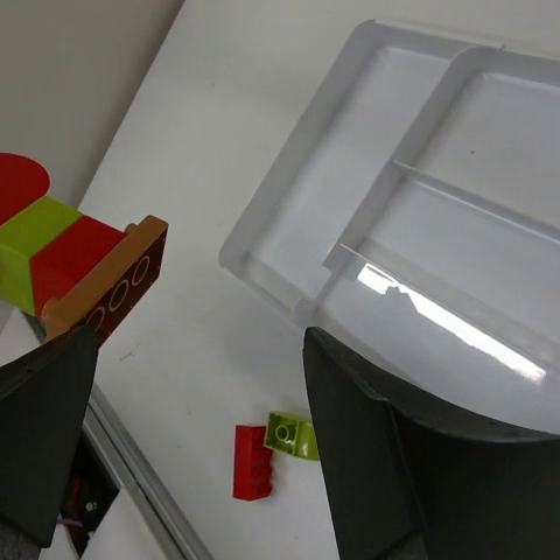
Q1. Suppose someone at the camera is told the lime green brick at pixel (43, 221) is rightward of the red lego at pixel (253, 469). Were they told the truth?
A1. No.

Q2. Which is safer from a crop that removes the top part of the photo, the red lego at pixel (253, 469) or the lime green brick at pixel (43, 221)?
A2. The red lego.

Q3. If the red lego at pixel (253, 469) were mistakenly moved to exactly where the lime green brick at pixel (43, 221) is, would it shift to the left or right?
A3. Left.

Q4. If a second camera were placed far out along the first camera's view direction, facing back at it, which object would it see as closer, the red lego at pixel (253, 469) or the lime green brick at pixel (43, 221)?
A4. The red lego.

